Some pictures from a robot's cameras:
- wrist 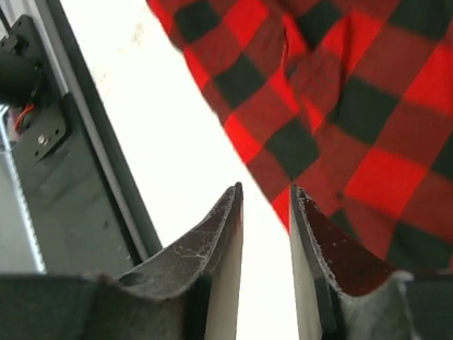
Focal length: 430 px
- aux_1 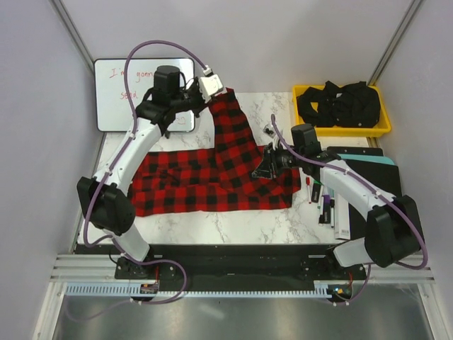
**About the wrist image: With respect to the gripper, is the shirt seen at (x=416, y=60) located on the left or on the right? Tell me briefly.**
right

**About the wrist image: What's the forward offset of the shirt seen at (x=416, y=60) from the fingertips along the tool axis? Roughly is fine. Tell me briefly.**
Approximately 0.14 m.

